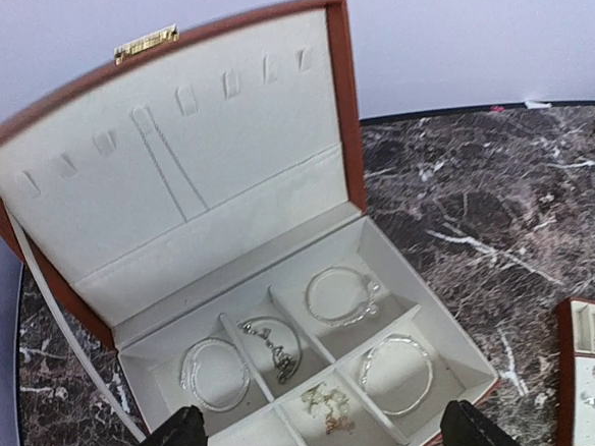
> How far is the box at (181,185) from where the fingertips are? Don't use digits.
Seventeen centimetres.
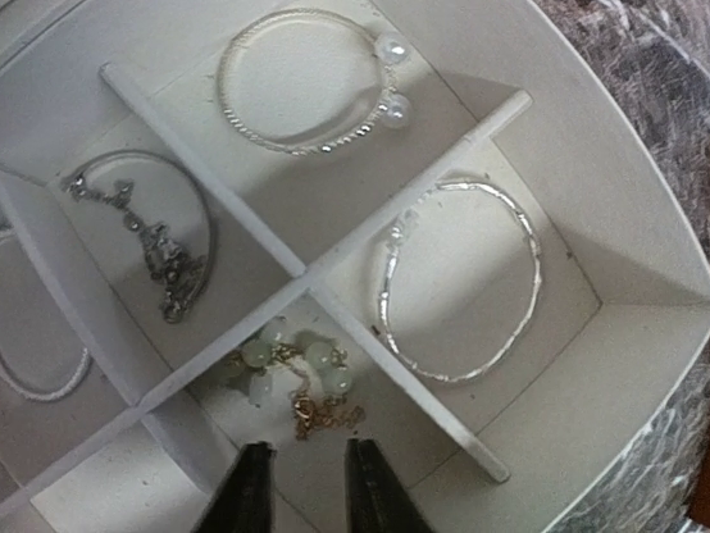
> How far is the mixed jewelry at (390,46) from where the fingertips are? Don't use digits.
Twelve centimetres.
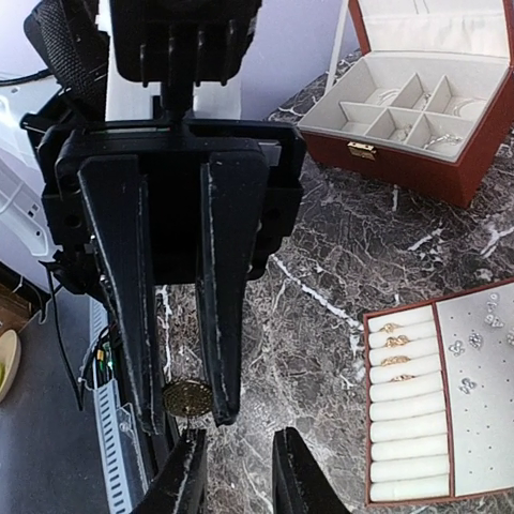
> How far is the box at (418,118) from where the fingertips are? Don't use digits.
Thirty-nine centimetres.
